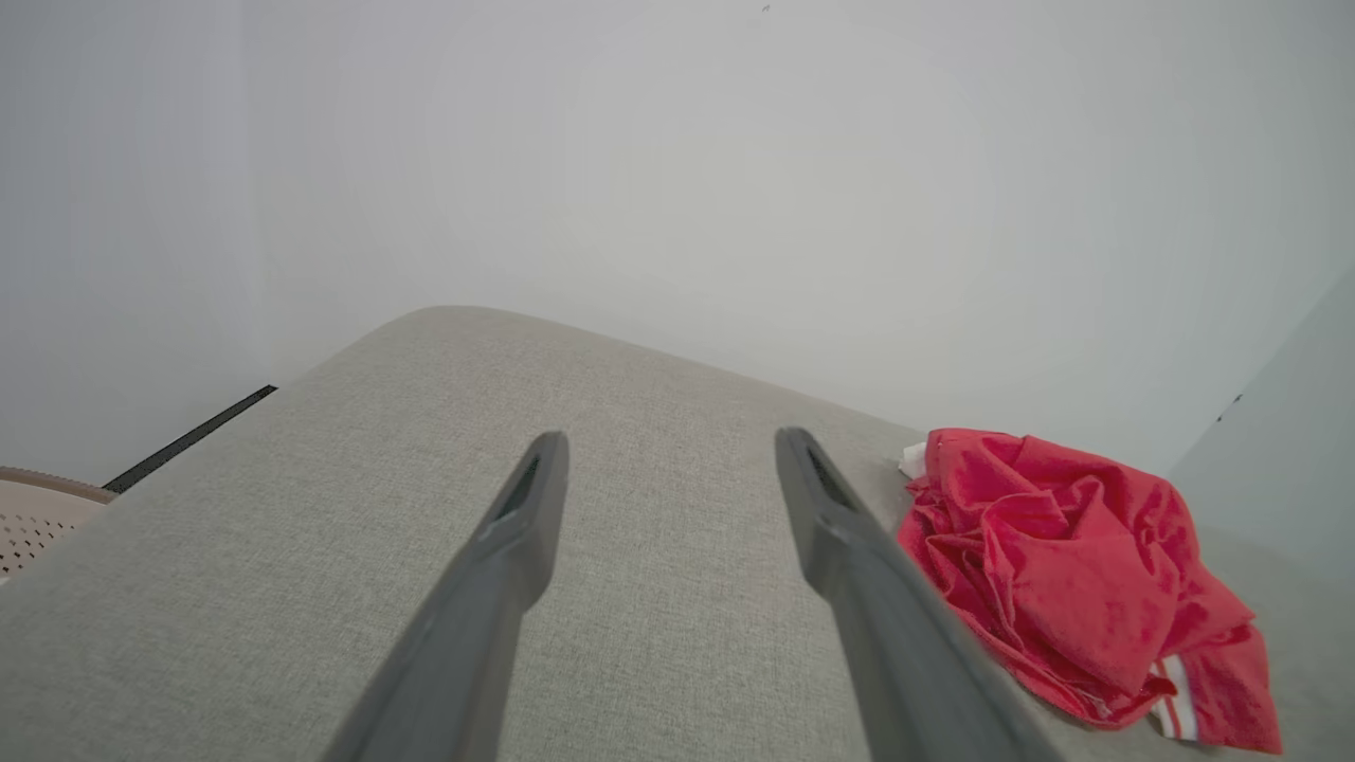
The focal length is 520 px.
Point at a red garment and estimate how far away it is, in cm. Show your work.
Location: (1046, 536)
Endpoints: (1066, 710), (1138, 471)
Size in pixels = √((1138 - 1066)² + (710 - 471)²) = 250 px
Physical size ≈ 13.9 cm
Distance = focal length · physical size / size in pixels = 520 · 13.9 / 250 = 28.9 cm
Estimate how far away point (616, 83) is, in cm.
54.9
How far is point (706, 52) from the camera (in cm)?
53.3
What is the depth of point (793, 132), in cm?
56.8
